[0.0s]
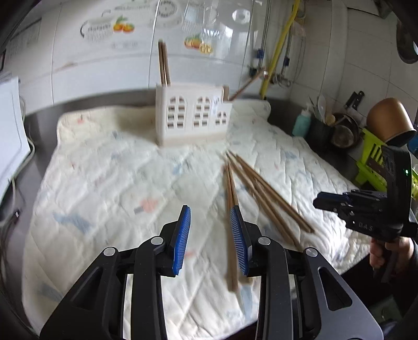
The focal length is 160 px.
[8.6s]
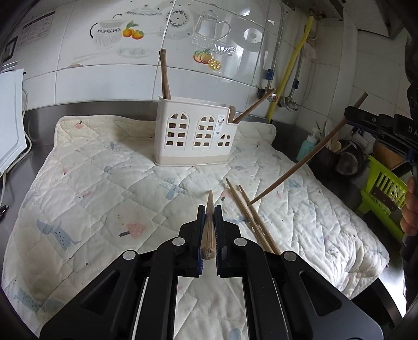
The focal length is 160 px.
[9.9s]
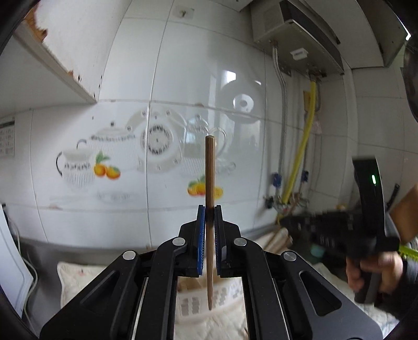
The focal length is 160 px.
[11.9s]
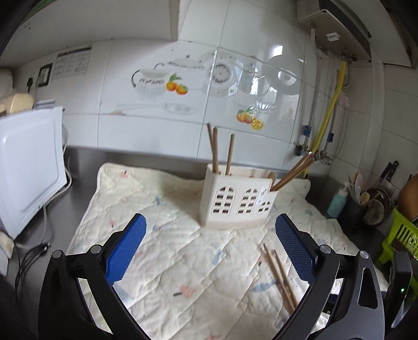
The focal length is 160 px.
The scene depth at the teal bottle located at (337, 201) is 50.2 centimeters.
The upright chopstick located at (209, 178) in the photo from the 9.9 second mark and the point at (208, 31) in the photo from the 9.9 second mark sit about 45.0 centimeters from each other.
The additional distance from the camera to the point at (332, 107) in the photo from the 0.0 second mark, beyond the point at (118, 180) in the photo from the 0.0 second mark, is 39.2 centimeters.
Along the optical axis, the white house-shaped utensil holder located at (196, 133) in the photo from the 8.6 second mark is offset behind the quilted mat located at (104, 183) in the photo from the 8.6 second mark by 9.3 centimeters.
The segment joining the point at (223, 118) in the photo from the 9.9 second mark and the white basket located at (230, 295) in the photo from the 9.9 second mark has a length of 42.7 centimeters.
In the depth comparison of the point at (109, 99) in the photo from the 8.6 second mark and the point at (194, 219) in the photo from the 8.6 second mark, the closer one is the point at (194, 219) in the photo from the 8.6 second mark.
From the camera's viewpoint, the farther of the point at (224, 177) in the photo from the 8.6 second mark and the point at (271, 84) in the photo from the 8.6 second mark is the point at (271, 84) in the photo from the 8.6 second mark.
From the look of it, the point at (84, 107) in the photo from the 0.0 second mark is 33.7 centimeters from the camera.
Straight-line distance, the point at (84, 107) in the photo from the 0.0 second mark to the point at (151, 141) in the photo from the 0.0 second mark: 25.5 centimeters.
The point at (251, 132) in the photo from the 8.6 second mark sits 58.3 centimeters from the camera.
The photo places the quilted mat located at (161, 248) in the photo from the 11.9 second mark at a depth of 28.1 centimeters.
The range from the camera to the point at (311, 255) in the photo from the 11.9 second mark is 6.1 centimeters.
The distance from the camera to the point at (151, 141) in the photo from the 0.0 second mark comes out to 37.4 centimeters.
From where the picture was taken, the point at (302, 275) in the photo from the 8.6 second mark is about 5.0 centimeters away.
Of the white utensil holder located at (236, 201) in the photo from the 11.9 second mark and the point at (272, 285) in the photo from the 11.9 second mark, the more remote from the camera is the white utensil holder located at (236, 201) in the photo from the 11.9 second mark.
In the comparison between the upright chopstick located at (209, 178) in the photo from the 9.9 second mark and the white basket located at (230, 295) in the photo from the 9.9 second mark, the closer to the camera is the upright chopstick.
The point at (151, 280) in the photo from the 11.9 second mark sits 20.6 centimeters from the camera.
